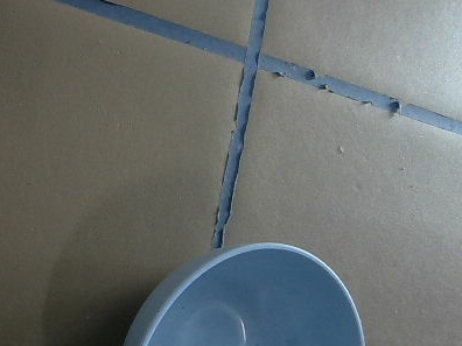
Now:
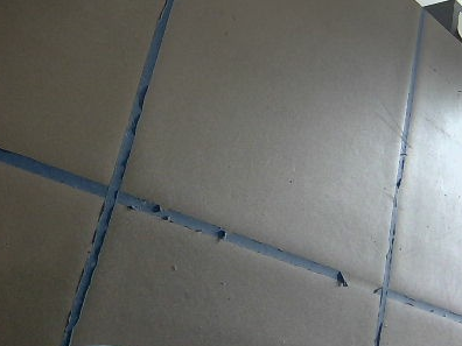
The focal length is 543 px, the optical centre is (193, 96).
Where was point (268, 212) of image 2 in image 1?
[451, 77]
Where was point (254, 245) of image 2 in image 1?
[437, 119]
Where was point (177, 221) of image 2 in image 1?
[338, 91]
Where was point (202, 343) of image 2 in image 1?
[384, 242]
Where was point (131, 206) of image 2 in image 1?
[278, 73]
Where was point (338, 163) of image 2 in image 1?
out of view
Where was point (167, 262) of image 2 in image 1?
[331, 143]
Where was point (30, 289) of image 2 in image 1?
[166, 180]
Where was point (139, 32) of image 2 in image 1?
out of view
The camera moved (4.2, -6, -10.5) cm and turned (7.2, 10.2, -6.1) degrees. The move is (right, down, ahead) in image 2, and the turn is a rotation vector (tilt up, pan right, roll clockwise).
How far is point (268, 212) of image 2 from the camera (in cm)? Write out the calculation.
Same point in image 1: (451, 77)
Lens distortion: small
With the camera's turn undone = (451, 77) rotated by (-7.2, -10.2, 6.1) degrees = (339, 165)
Disparity in x = 339 - 268 = 71 px
Pixels from centre = 339 - 193 = 146 px
Depth = (focal length * move right - pixels from centre * move ahead) / disparity = (543 * 4.2 - 146 * (-10.5)) / 71 = (2280.6 - (-1533)) / 71 = 3813.6 / 71 = 53.7 cm
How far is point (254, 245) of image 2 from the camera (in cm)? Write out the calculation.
Same point in image 1: (437, 119)
Lens distortion: small
With the camera's turn undone = (437, 119) rotated by (-7.2, -10.2, 6.1) degrees = (324, 204)
Disparity in x = 324 - 254 = 70 px
Pixels from centre = 324 - 193 = 131 px
Depth = (focal length * move right - pixels from centre * move ahead) / disparity = (543 * 4.2 - 131 * (-10.5)) / 70 = (2280.6 - (-1375.5)) / 70 = 3656.1 / 70 = 52.2 cm
